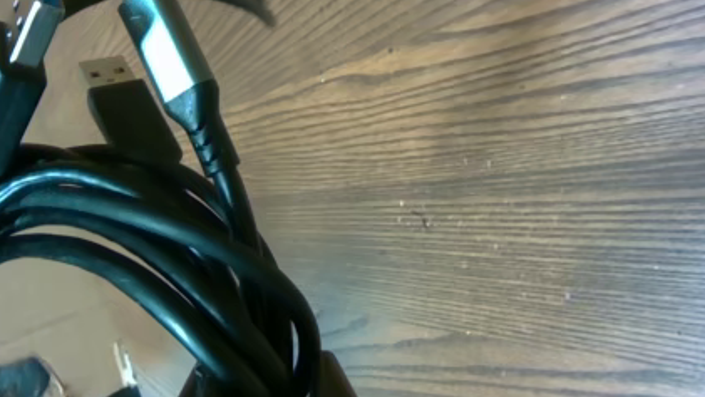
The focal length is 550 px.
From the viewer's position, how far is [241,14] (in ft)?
1.193

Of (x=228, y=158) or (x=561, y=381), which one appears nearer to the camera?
(x=228, y=158)

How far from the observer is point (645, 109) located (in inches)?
8.40

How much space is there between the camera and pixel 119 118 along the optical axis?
0.371 feet

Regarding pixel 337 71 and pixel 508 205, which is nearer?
pixel 508 205

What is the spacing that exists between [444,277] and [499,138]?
3.56 inches

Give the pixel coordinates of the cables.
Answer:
(92, 232)

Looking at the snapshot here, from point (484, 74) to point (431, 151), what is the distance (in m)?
0.052

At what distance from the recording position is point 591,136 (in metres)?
0.231

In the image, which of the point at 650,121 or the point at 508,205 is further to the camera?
the point at 508,205

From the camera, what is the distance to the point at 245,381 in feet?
0.277

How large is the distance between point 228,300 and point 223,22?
1.102 feet

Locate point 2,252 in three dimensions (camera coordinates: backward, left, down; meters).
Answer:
(-0.096, 0.066, 0.010)

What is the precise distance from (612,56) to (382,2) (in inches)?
4.51

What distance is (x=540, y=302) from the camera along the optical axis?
10.81 inches

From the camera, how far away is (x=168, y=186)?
97 millimetres

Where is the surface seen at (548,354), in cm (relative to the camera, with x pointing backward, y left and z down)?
(-28.1, -9.5, 7.6)

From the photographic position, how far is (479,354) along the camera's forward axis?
1.028 ft
